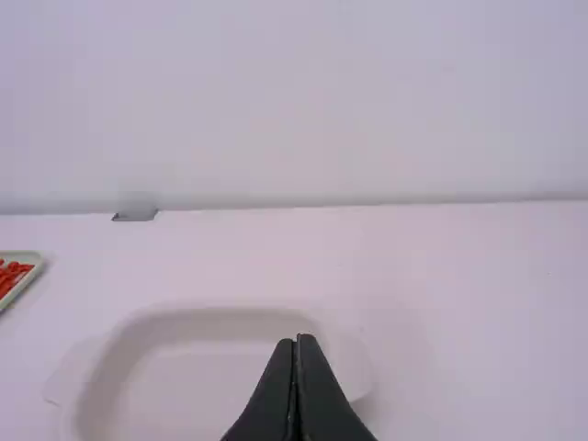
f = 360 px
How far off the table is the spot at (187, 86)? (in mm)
186 millimetres

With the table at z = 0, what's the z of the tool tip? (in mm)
195 millimetres

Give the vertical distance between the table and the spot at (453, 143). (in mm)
95 millimetres

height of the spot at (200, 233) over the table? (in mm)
0 millimetres

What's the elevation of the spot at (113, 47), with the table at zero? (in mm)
238 millimetres

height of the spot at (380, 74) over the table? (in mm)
196 millimetres

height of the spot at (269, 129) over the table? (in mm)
122 millimetres

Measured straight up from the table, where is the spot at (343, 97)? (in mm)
166 millimetres

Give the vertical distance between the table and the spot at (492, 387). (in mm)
0 millimetres

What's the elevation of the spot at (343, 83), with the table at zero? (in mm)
185 millimetres

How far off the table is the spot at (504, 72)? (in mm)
197 millimetres

